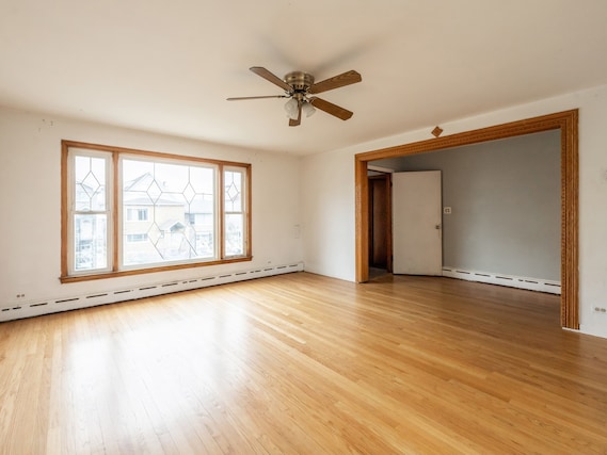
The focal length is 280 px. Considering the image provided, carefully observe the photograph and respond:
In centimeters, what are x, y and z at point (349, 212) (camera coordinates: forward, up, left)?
(560, 29, -89)

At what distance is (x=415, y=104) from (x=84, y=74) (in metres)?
3.52

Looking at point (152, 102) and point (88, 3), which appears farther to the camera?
point (152, 102)

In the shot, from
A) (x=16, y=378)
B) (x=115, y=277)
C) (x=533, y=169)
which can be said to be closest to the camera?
(x=16, y=378)

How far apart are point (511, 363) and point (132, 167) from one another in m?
5.26

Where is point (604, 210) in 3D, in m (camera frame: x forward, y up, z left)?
(3.12, 0.18, -3.14)

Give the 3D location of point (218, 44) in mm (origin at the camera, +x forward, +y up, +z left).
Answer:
(2161, 1429, 670)

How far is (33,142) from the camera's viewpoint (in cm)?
345

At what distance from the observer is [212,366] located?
2.39 m

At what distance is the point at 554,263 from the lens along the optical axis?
473cm

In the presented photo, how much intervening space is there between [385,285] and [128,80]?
4884mm

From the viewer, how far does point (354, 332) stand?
313 centimetres

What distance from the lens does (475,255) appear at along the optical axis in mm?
5627

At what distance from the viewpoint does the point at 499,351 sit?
9.01ft

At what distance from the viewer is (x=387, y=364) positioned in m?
2.47

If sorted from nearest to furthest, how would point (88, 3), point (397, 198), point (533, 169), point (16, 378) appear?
1. point (88, 3)
2. point (16, 378)
3. point (533, 169)
4. point (397, 198)

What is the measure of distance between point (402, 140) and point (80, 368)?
197 inches

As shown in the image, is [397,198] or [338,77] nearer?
[338,77]

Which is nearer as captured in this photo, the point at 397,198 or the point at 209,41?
the point at 209,41

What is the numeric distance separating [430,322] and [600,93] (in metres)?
3.02

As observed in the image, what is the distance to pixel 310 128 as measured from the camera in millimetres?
4305

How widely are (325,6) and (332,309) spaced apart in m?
3.30

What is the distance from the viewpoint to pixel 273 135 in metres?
4.68
